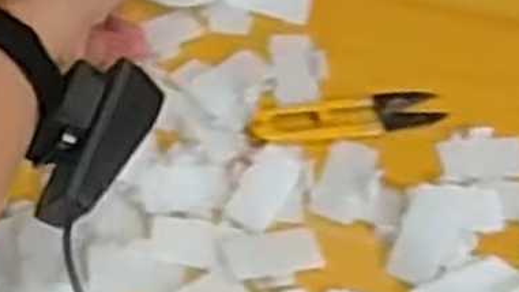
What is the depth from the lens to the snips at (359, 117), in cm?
56.6
